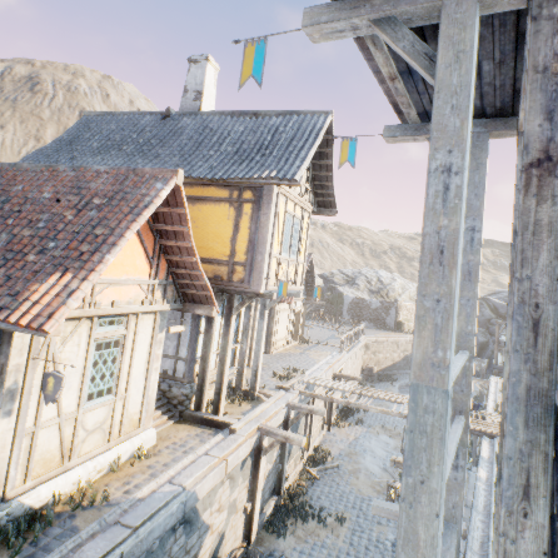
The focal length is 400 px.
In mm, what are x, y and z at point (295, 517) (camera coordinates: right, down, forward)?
(619, 7652, 13960)

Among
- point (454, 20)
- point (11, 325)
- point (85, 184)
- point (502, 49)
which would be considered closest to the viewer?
point (454, 20)

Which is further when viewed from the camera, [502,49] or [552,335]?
[502,49]

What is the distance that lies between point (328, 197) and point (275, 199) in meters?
3.96

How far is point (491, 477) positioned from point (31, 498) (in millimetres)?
9974

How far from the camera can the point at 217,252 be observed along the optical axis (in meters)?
11.6

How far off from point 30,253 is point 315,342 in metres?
23.0

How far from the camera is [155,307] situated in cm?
969

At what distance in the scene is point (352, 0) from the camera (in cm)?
312

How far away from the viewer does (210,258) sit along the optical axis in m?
11.7

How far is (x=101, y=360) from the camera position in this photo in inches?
343

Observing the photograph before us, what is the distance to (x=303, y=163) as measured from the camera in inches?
432

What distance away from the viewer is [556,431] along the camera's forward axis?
3.01 meters

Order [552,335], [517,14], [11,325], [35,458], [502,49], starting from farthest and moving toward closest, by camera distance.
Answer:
[35,458]
[11,325]
[502,49]
[517,14]
[552,335]

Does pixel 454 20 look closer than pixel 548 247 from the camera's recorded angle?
No

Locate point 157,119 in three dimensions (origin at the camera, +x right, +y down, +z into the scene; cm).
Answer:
(-450, -598, 1466)

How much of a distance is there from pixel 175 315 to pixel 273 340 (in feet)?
36.6

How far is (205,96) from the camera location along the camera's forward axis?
14653 millimetres

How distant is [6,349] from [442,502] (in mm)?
6782

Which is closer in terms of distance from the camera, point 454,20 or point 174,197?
point 454,20

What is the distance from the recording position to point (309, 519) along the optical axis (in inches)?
548

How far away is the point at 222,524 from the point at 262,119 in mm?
11787

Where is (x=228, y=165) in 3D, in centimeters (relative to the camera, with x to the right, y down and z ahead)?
(-148, -341, 1173)
